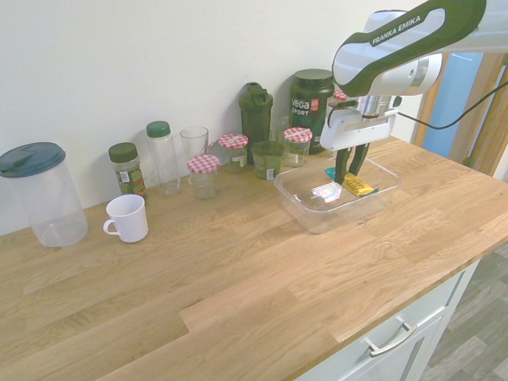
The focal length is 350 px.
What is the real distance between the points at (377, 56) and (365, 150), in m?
0.30
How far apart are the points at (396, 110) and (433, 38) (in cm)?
33.3
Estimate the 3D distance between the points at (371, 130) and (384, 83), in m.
0.20
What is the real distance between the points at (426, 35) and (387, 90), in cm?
14.2
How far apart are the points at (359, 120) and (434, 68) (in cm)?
16.8
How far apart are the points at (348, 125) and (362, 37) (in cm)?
19.7
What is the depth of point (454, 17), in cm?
40.1
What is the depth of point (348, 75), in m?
0.56
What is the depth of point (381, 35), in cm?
49.7
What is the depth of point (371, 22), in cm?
62.6
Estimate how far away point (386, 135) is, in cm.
78.4
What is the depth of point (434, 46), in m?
0.43
